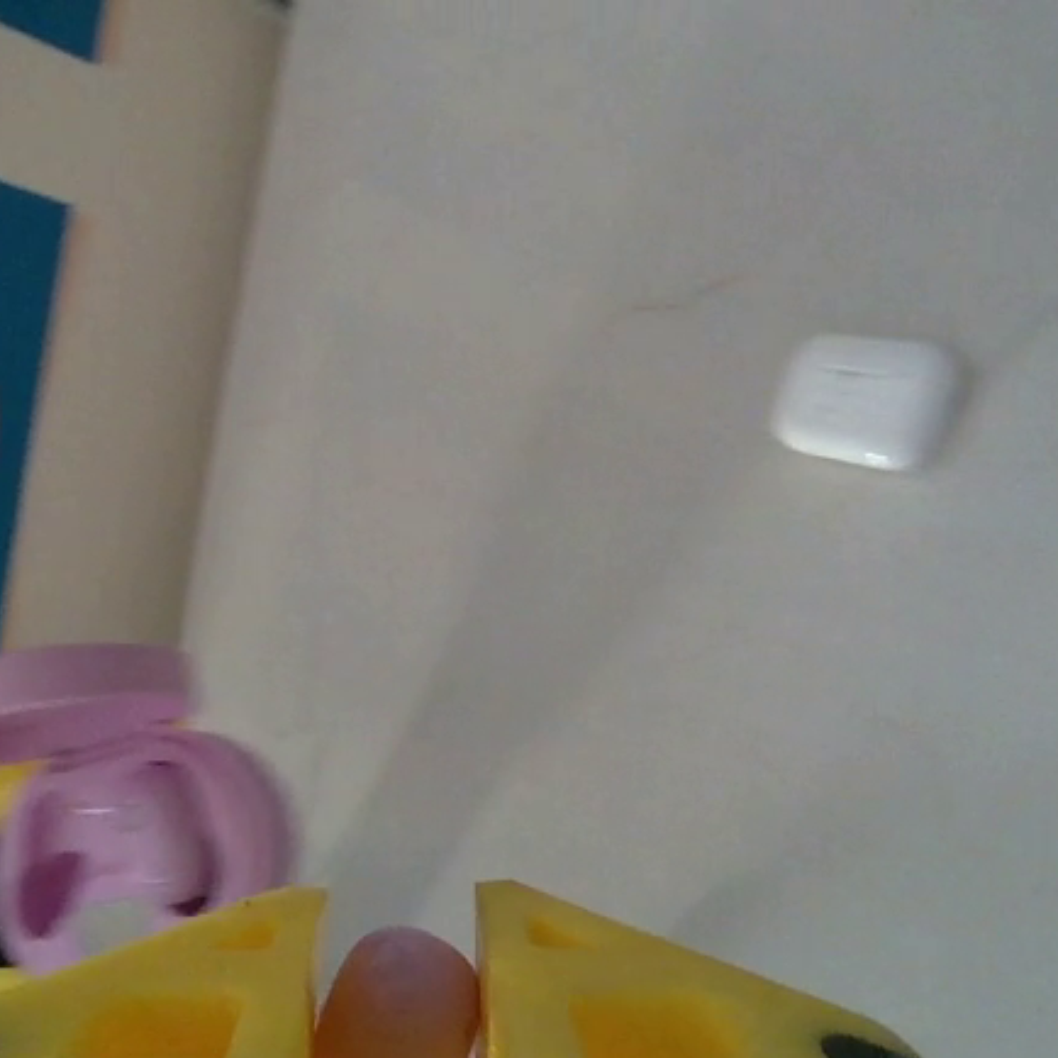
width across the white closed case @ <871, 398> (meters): 0.059
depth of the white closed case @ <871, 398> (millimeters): 329
